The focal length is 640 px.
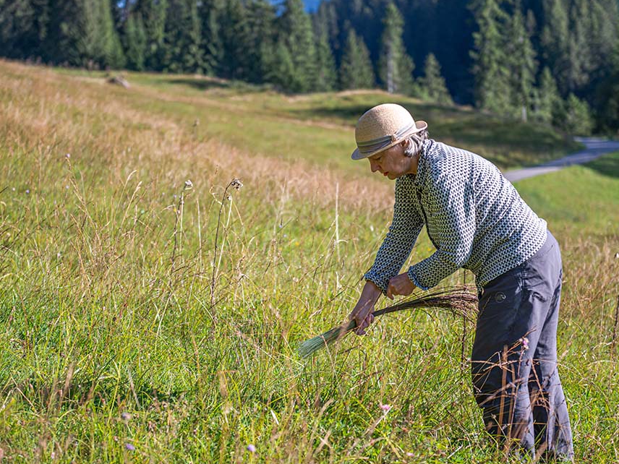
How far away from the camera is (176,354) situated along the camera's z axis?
314 centimetres

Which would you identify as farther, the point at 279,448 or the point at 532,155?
the point at 532,155

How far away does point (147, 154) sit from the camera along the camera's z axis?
26.6 feet

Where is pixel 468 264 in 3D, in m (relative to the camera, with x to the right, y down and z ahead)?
(0.79, 0.16, 3.21)

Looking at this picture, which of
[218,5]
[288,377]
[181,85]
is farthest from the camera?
[218,5]

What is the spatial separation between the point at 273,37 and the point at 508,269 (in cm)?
7252

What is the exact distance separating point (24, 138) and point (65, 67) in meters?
51.4

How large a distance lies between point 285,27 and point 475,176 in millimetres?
72367

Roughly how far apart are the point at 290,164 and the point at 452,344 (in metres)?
9.68

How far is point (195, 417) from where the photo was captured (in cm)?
266

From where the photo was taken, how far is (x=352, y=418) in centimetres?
289

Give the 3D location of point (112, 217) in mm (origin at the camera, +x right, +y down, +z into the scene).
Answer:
(-1398, -105, 4502)

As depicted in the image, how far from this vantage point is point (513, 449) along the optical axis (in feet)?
9.80

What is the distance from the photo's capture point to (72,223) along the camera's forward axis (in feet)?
15.5

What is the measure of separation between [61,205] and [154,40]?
7729cm

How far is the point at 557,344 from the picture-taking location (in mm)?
4379

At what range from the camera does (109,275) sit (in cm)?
359

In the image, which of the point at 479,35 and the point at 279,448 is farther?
the point at 479,35

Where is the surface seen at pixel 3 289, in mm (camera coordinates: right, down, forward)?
(-1707, 320, 3521)

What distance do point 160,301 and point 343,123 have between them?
33121 millimetres

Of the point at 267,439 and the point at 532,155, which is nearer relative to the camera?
the point at 267,439

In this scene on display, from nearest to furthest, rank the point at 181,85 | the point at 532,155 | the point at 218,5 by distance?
1. the point at 532,155
2. the point at 181,85
3. the point at 218,5

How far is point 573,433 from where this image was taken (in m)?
3.33
